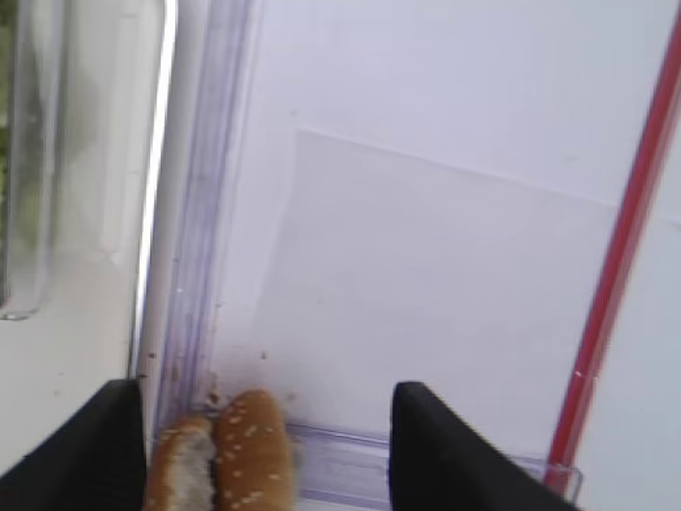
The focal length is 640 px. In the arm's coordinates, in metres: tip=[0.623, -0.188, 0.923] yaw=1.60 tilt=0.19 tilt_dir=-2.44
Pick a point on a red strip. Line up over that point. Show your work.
Red strip: at (661, 121)
Going straight down, the gripper lands at: (308, 251)
Gap right in the picture: about 0.132 m
Gap up in the picture: about 0.052 m
Picture right, in the arm's axes = (cos(yaw), sin(yaw)) = (cos(1.60), sin(1.60)) = (-0.029, 1.000)
Picture up, in the arm's axes = (-sin(yaw), cos(yaw)) = (-1.000, -0.029)
Move = gap right * picture right + gap up * picture up = 0.132 * (-0.029, 1.000) + 0.052 * (-1.000, -0.029) = (-0.056, 0.130) m
Target = tip + move = (0.623, -0.188) + (-0.056, 0.130) = (0.567, -0.058) m
Length of the move = sqrt((-0.056)^2 + 0.130^2) = 0.142 m
Lined up before the move (within 0.02 m)? 0.142 >= 0.02, so no
